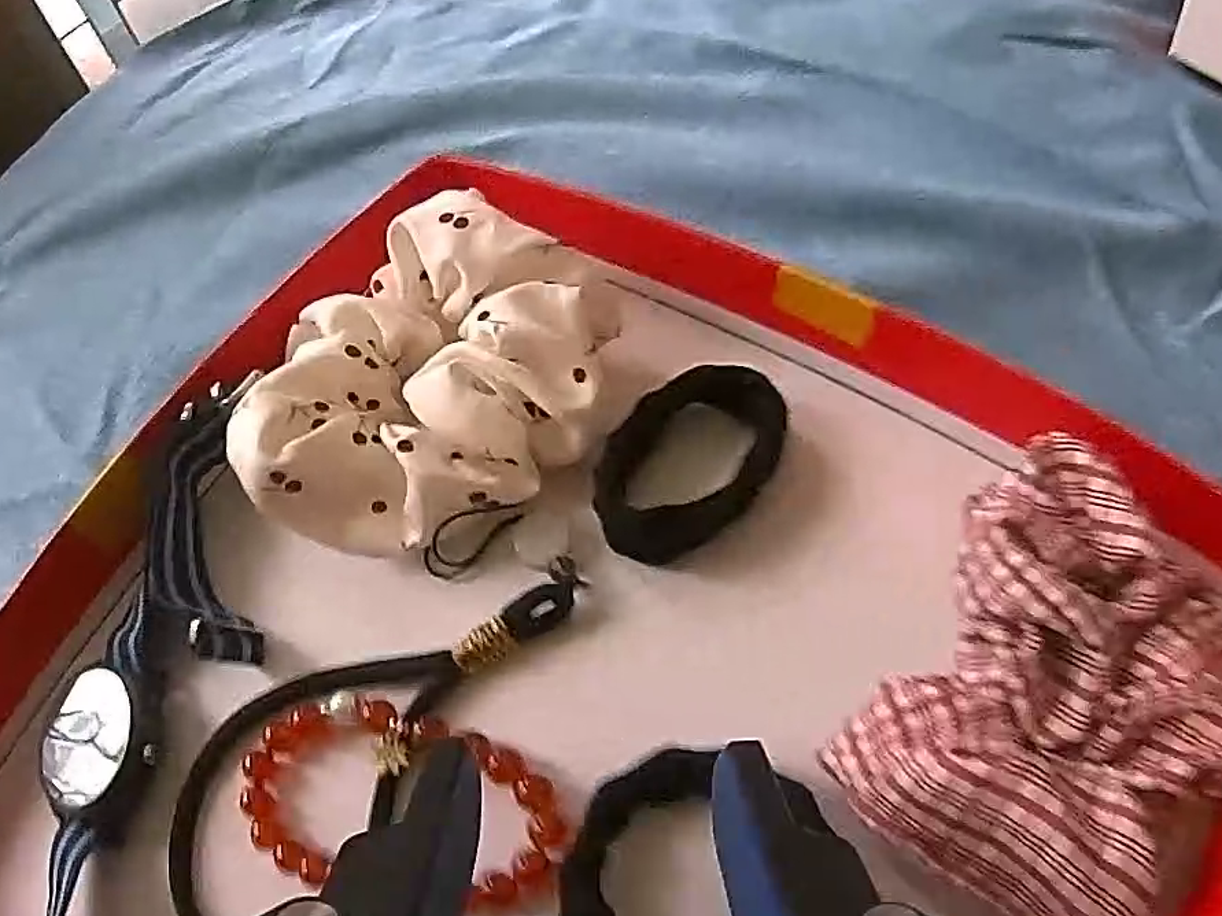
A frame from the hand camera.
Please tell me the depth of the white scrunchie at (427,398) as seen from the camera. Somewhere near 7.2 in.
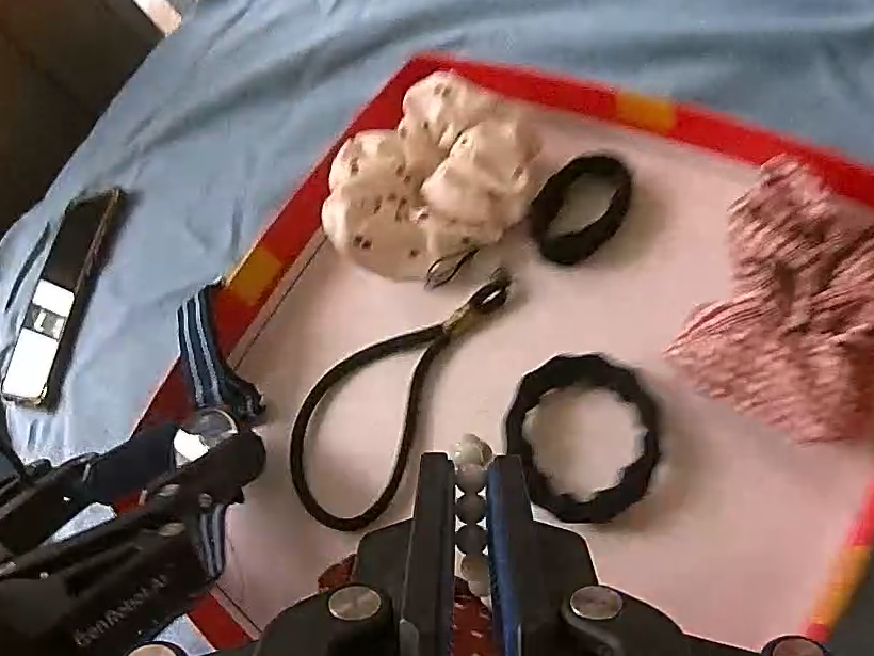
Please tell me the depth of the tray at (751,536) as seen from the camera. Somewhere near 7.0 in.
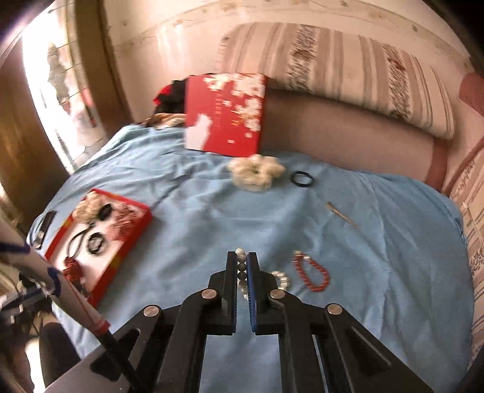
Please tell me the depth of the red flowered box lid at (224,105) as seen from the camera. Somewhere near 17.0 in.
